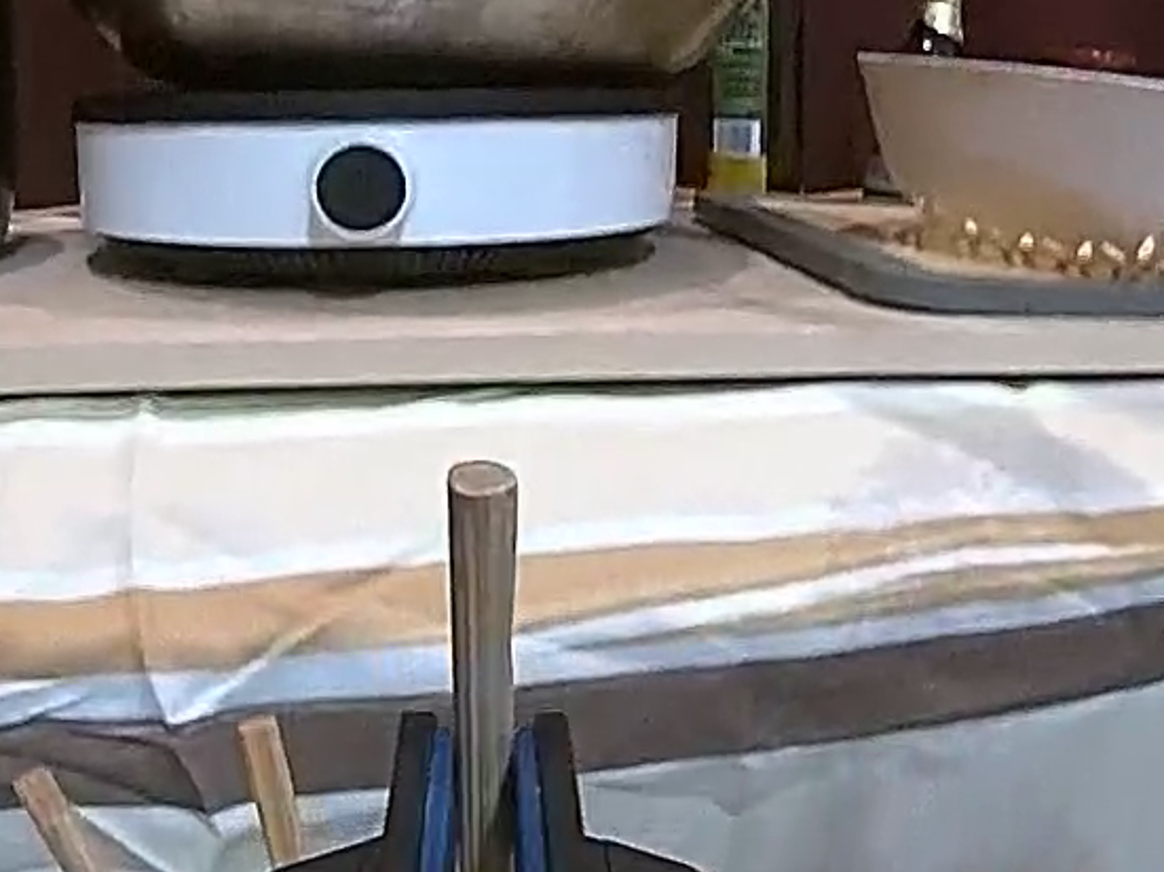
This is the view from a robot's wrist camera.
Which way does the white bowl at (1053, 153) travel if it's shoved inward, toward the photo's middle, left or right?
left
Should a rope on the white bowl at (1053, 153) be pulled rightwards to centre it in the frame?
no
